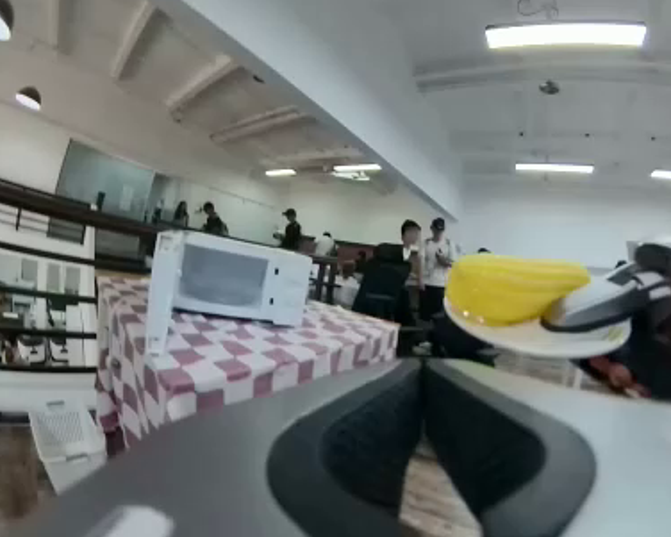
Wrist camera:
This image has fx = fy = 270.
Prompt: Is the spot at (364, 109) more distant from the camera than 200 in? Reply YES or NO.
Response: NO

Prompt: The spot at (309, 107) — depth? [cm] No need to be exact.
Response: about 196 cm

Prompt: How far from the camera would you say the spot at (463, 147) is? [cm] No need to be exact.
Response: about 396 cm

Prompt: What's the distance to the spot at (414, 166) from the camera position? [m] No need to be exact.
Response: about 3.22 m

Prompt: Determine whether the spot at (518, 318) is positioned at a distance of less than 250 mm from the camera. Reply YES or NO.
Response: YES

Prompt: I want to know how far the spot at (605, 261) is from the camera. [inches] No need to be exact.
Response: about 125 in

